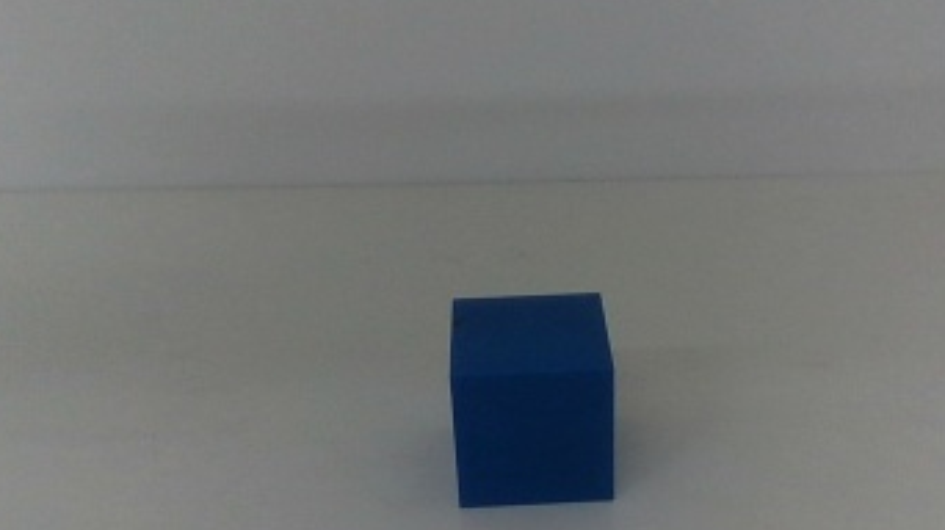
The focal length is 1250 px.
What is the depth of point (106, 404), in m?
0.47
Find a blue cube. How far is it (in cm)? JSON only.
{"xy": [531, 371], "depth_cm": 37.8}
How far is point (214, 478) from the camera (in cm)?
42.4
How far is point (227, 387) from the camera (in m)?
0.48
